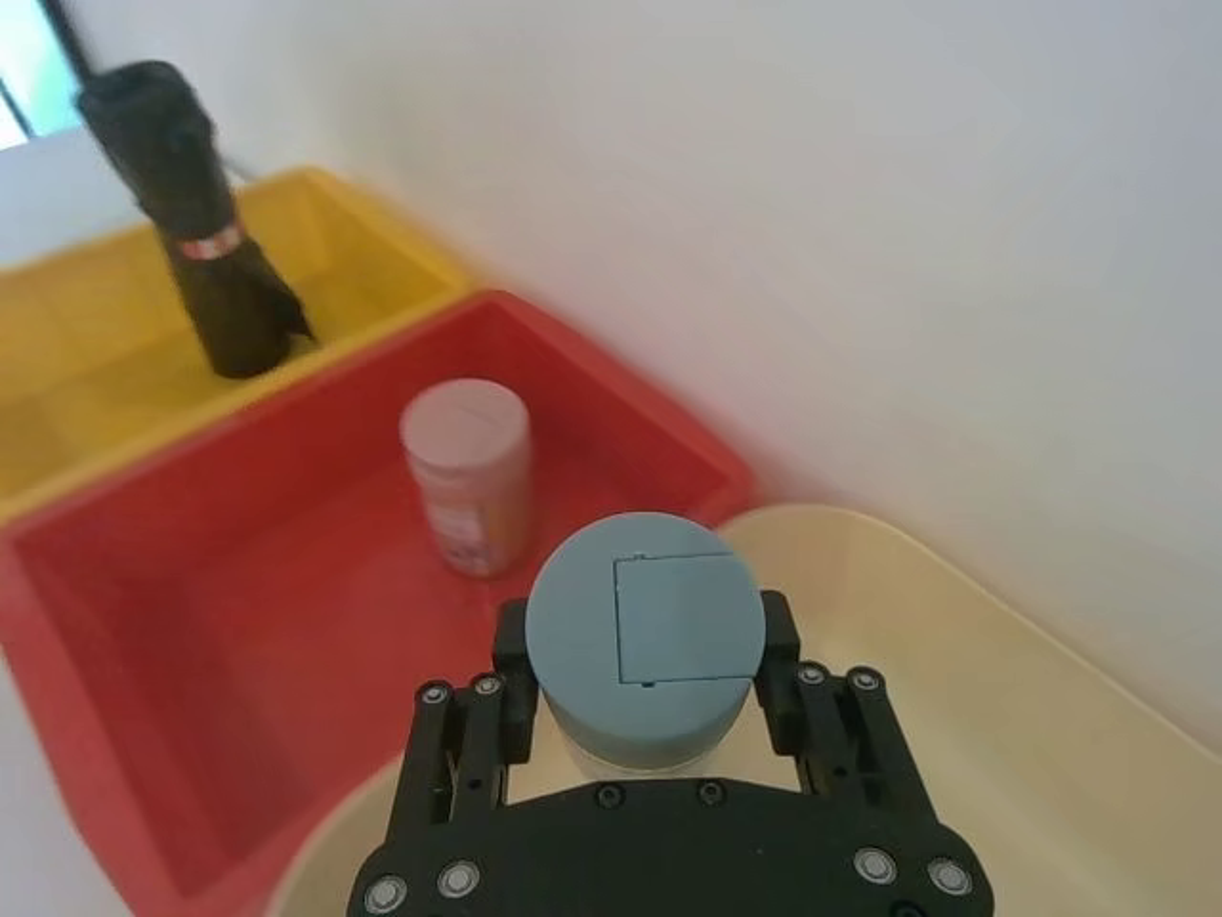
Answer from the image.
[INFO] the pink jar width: 46 mm
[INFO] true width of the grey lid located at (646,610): 47 mm
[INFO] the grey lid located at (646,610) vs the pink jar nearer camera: the grey lid
